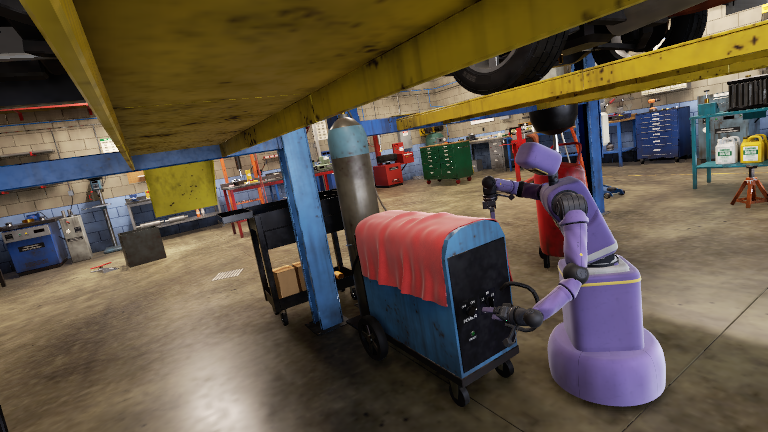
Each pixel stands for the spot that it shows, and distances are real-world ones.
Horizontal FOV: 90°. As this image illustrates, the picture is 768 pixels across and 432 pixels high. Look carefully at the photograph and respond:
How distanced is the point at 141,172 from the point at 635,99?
33.231 feet

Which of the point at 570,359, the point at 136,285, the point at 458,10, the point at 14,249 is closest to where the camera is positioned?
the point at 458,10

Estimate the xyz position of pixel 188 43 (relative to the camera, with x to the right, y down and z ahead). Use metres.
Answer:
(-0.243, -0.215, 0.479)

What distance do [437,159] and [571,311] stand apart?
7866 millimetres

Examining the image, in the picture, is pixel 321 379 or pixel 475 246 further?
pixel 321 379

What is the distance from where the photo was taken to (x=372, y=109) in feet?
36.074

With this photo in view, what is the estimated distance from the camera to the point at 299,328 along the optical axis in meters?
2.677

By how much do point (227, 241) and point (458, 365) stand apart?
229.03 inches

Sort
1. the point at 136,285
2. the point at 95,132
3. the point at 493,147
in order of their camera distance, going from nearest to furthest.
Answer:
the point at 136,285
the point at 95,132
the point at 493,147

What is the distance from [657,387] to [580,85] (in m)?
1.243

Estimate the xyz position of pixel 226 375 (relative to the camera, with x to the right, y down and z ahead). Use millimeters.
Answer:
(-908, 920, 2219)

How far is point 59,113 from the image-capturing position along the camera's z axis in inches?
290.64

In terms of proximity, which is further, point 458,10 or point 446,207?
point 446,207

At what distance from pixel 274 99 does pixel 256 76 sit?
0.958 feet

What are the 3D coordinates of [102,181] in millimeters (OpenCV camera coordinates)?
(-5441, -667, 7440)

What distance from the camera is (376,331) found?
79.11 inches

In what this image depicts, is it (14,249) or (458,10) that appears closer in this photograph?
(458,10)

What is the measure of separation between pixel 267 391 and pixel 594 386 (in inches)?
60.06

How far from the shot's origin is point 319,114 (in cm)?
98.0

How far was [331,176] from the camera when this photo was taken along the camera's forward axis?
9.463m

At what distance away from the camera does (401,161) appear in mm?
10778

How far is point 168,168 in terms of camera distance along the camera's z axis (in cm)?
223.3

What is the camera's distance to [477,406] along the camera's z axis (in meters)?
1.628
